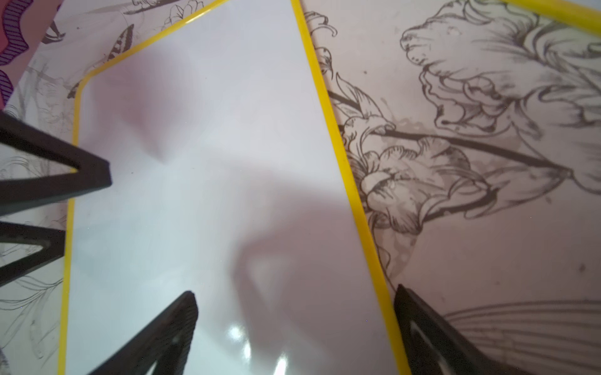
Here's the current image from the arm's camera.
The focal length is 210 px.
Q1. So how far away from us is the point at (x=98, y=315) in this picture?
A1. 0.142 meters, roughly.

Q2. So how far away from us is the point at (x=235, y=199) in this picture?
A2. 0.130 meters, roughly.

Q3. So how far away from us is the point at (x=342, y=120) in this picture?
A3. 0.124 meters, roughly.

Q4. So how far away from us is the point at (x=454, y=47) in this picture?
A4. 0.115 meters, roughly.

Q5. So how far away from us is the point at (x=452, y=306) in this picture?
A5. 0.093 meters, roughly.

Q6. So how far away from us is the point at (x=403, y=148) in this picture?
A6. 0.112 meters, roughly.

